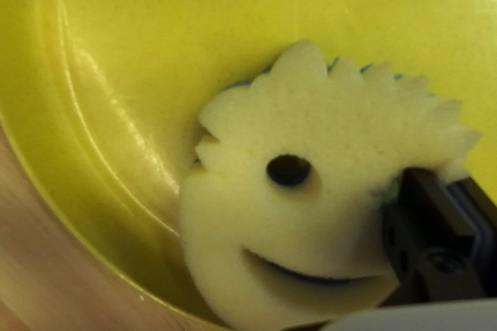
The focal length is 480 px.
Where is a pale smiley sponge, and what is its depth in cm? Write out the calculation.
Position in the image: (320, 129)
Opposite edges: (222, 318), (384, 64)
Span in pixels = √((384 − 222)² + (318 − 64)²) = 301 px
Real span ≈ 9.9 cm
Depth = focal length × real span ÷ span in pixels = 480 × 9.9 ÷ 301 = 15.8 cm
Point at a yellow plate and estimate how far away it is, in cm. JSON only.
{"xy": [121, 32], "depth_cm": 17.2}
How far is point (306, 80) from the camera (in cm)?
14.1
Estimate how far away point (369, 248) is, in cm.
15.7
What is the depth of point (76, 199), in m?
0.175
